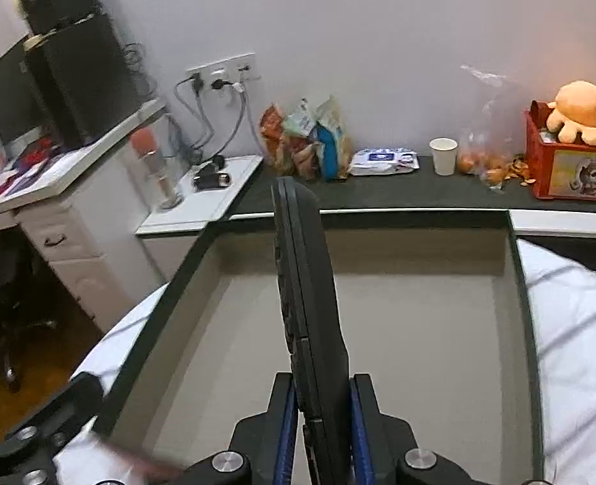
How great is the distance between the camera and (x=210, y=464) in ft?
0.23

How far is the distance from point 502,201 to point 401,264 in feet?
2.30

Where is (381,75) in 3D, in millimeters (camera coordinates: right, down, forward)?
(226, -473, 1028)

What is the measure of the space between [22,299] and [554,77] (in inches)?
83.09

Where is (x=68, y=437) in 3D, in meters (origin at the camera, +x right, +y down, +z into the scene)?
(-0.083, 0.066, 0.111)

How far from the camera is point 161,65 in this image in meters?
1.20

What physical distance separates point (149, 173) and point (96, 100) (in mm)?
293

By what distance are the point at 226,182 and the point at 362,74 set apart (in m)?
0.51

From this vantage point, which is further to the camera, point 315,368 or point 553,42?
point 553,42

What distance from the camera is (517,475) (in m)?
0.17

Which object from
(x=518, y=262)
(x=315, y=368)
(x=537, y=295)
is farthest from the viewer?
(x=537, y=295)

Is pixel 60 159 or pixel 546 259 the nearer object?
pixel 546 259

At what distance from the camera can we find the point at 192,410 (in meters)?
0.28

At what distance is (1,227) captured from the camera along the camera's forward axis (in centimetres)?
106.6

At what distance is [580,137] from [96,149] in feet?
4.14

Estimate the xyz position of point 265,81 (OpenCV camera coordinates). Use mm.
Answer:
(-102, -495, 1145)

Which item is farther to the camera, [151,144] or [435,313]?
[151,144]

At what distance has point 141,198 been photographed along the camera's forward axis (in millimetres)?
1186

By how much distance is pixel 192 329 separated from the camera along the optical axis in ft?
1.14

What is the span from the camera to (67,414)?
0.378 feet

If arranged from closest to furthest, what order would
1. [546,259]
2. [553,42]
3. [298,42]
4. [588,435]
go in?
[588,435] → [546,259] → [553,42] → [298,42]

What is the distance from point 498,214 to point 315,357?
0.26 m

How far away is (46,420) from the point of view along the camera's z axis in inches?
4.25
